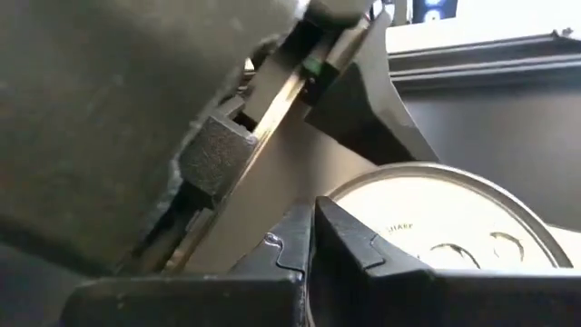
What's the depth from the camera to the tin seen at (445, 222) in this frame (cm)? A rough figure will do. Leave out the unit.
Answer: 10
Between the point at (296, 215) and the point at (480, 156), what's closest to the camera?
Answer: point at (296, 215)
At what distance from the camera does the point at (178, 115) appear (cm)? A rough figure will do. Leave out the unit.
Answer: 4
